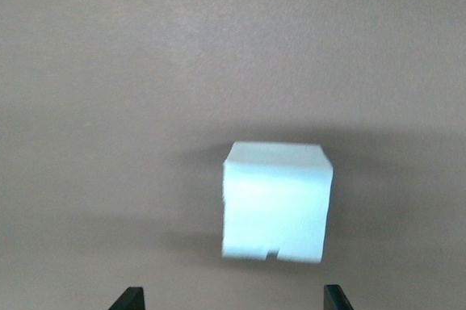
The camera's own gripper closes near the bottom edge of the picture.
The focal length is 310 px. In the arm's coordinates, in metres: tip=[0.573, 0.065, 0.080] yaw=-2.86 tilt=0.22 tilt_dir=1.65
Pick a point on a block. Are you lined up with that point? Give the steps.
Block: at (276, 201)
Going straight down, the gripper lands at: (246, 235)
Offset right in the picture ≈ 0.021 m
Offset up in the picture ≈ 0.052 m
Picture right, in the arm's axes = (cos(yaw), sin(yaw)) = (cos(-2.86), sin(-2.86)) = (-0.961, -0.278)
Picture up, in the arm's axes = (-sin(yaw), cos(yaw)) = (0.278, -0.961)
Move = offset right × picture right + offset up × picture up = 0.021 × (-0.961, -0.278) + 0.052 × (0.278, -0.961) = (-0.006, -0.056) m
Goal = tip + move = (0.573, 0.065) + (-0.006, -0.056) = (0.567, 0.009) m
Length of the move = √((-0.006)² + (-0.056)²) = 0.056 m
Lined up (within 0.02 m)? 0.056 ≥ 0.02, so no
